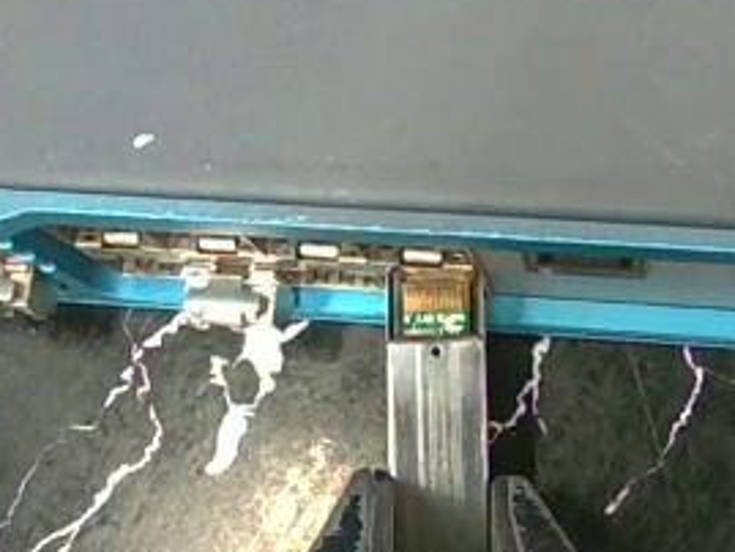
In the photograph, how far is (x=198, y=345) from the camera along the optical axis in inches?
6.77

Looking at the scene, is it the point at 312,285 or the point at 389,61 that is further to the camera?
the point at 312,285

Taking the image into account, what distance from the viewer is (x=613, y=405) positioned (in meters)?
0.154

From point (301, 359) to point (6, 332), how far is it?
5.1 centimetres

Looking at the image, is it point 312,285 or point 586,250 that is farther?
point 312,285

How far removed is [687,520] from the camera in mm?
148

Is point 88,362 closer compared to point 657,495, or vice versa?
point 657,495

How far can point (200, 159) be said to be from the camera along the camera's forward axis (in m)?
0.132

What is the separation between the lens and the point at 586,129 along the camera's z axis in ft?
0.399

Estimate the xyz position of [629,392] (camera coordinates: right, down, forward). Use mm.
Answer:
(39, 17, 154)

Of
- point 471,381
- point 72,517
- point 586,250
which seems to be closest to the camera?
point 586,250

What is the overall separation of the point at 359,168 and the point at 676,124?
36 millimetres

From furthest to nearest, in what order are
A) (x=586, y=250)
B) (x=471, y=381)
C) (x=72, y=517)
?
(x=72, y=517)
(x=471, y=381)
(x=586, y=250)

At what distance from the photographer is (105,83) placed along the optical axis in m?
0.137

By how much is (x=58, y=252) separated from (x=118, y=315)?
23 mm

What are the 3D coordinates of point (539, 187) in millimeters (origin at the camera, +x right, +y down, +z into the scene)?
(20, -10, 121)

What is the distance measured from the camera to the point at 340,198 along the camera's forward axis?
0.126 m

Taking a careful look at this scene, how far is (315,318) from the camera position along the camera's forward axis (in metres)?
0.165

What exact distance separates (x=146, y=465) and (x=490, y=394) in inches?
2.16

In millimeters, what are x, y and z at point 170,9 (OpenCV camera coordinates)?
(-24, -33, 138)

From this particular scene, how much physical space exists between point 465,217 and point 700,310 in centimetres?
4.4

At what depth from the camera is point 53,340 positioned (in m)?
0.178

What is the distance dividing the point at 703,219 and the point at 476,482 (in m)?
0.047
